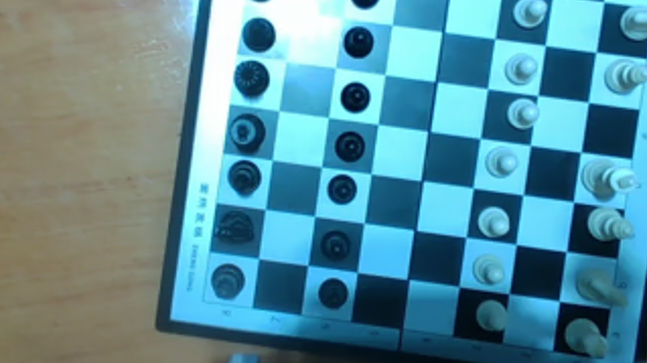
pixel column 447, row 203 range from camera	41.3 centimetres
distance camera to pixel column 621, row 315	42.3 centimetres
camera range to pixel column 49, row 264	42.5 centimetres
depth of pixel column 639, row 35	40.7 centimetres
